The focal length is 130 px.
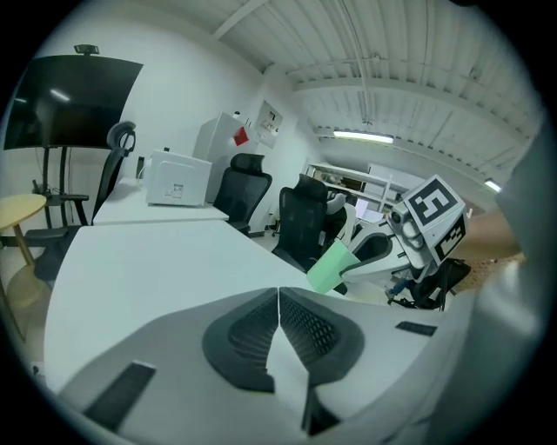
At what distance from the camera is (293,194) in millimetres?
1388

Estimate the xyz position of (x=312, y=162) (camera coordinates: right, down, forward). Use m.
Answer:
(1.498, -2.730, 5.773)

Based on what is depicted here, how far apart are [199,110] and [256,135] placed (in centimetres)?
122.2

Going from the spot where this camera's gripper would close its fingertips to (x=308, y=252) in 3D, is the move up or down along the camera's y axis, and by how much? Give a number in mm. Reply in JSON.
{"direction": "down", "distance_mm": 384}

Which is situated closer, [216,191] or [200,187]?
[200,187]

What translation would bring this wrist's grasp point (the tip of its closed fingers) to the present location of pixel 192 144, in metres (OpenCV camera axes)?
(-1.546, -1.371, 1.737)

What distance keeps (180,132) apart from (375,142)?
631.5 centimetres

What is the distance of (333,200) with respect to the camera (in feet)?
5.793

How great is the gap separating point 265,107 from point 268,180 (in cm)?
246.8

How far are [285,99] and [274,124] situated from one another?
2.822ft

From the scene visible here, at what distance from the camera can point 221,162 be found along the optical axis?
60.69 inches

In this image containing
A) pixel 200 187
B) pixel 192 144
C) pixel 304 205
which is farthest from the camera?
pixel 192 144

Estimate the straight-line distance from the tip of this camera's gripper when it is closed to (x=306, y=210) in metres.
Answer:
1.416

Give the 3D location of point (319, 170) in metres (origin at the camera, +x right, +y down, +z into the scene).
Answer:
(1.756, -2.231, 5.588)

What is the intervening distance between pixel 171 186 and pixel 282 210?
3.384 ft

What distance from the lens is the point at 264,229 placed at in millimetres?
4119

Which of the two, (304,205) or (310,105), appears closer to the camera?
(304,205)

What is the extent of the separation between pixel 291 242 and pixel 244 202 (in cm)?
72.6

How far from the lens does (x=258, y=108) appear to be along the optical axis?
7.715 ft

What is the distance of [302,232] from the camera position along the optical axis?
155.4cm

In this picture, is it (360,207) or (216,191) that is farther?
(360,207)

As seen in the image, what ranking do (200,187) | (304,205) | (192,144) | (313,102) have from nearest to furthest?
(200,187) → (304,205) → (192,144) → (313,102)

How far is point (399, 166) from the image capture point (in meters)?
4.076

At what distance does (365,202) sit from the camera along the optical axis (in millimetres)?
3540

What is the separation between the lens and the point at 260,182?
52.85 inches

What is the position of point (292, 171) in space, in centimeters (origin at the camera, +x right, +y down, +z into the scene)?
(42.5, -173.6, 451.6)

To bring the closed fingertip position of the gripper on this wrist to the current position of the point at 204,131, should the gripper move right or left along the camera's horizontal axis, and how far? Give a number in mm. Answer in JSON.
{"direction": "left", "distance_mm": 1143}
